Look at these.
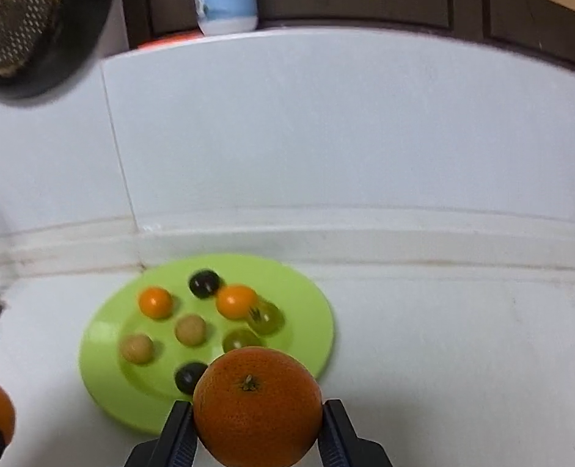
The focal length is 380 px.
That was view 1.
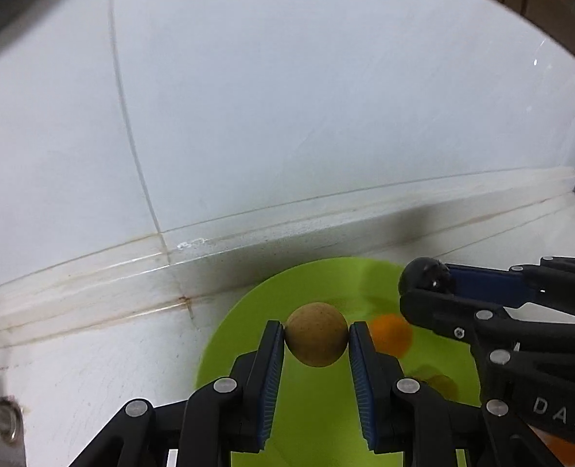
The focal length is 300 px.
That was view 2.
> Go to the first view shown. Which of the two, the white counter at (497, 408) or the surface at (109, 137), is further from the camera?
The surface at (109, 137)
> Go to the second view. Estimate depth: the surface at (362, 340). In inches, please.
4.1 in
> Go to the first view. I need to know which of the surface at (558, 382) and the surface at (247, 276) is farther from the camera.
The surface at (247, 276)
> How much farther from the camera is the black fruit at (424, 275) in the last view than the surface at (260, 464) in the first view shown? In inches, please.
1.5 in
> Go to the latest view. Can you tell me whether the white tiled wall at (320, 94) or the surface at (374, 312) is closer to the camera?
The white tiled wall at (320, 94)
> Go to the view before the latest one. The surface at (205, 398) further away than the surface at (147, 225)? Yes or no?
No
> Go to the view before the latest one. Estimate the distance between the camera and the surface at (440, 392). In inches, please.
10.0 in
